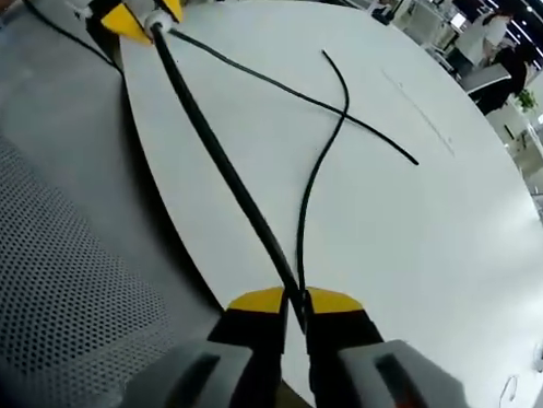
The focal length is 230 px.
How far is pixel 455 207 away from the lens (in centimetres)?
34.2

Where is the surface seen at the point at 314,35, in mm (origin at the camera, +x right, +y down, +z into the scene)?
(96, -427, 466)

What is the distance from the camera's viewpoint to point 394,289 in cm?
25.6

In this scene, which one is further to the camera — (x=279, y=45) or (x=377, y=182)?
(x=279, y=45)

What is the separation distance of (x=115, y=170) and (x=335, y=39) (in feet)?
1.931

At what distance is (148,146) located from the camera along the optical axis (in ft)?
0.852

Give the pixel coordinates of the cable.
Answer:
(224, 166)

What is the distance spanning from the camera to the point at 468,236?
1.057ft

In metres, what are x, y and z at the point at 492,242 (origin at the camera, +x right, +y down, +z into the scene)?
(0.492, 0.102, 0.338)

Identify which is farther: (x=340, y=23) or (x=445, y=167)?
(x=340, y=23)

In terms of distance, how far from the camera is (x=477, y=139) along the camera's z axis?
19.73 inches

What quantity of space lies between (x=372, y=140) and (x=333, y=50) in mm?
283

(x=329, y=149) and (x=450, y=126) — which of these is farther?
(x=450, y=126)

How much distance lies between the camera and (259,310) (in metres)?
0.087

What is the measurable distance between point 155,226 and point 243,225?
0.099 metres

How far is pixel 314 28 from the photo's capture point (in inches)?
19.10

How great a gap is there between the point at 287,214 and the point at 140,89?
0.300 m

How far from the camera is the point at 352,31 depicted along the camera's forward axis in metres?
0.550
